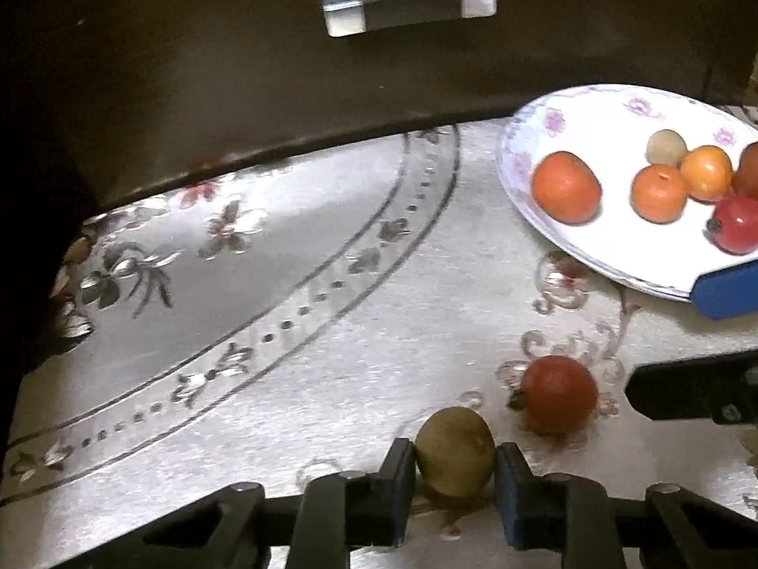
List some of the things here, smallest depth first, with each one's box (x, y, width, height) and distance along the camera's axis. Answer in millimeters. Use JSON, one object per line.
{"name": "red tomato", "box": [520, 355, 78, 79], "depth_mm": 169}
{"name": "orange cherry tomato", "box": [532, 151, 70, 73], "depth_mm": 215}
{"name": "orange cherry tomato", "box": [631, 164, 58, 60], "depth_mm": 222}
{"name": "orange cherry tomato", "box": [679, 145, 55, 58], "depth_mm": 227}
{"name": "small beige ball", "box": [646, 129, 42, 38], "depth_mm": 248}

